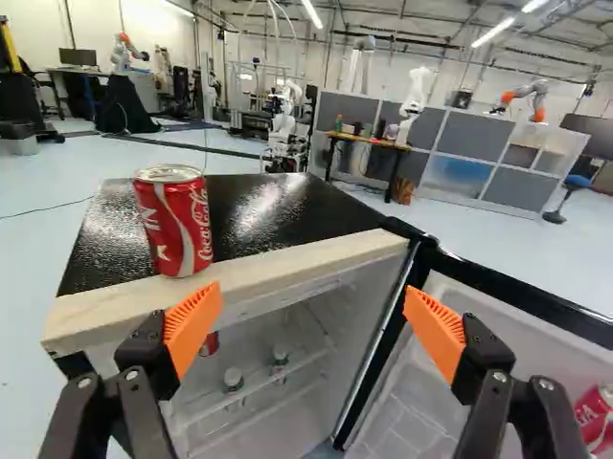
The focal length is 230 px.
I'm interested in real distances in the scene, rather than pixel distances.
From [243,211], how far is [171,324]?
282 mm

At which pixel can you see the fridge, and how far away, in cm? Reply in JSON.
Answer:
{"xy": [278, 206], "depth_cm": 43.6}

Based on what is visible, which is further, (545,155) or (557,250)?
(545,155)

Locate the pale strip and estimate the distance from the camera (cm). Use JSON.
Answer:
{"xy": [315, 273], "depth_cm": 29.2}

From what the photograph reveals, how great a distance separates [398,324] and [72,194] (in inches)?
113.13

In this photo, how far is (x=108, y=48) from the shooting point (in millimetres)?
5001

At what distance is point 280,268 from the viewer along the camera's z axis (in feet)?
0.89

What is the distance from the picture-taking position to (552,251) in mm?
2431

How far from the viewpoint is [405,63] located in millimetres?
6653

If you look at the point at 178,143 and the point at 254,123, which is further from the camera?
the point at 254,123

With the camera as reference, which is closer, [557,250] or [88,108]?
[557,250]

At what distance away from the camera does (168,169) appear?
0.21 m

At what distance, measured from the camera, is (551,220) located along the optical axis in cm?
330.1

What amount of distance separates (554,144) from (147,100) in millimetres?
8653

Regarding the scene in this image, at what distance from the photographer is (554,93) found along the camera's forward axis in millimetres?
6104

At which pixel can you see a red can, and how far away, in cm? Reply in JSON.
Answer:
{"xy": [173, 225], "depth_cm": 20.4}

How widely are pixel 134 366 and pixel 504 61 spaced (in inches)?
371.83

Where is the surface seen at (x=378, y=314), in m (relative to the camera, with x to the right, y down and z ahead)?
(0.131, 0.156, 0.471)

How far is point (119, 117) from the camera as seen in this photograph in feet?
14.16

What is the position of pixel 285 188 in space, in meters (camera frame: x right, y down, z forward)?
(-0.066, -0.113, 0.523)
